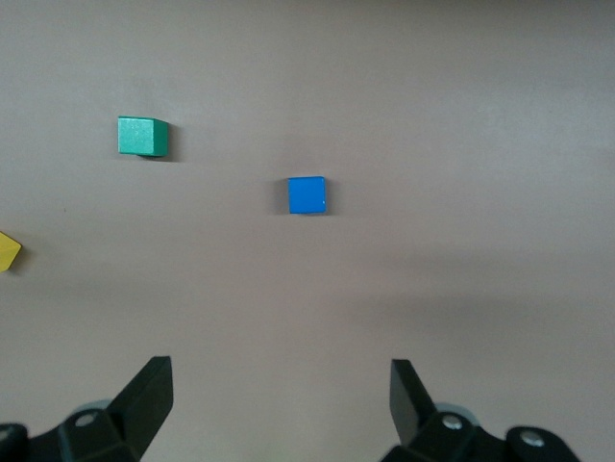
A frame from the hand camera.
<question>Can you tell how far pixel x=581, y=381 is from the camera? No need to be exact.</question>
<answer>24 in</answer>
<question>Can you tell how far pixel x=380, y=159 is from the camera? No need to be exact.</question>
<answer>22 in</answer>
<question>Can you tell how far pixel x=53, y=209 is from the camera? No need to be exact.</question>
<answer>22 in</answer>
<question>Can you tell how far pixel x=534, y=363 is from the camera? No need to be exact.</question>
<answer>24 in</answer>
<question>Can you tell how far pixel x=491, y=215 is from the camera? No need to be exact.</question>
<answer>22 in</answer>
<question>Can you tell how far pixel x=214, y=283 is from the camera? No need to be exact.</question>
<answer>23 in</answer>
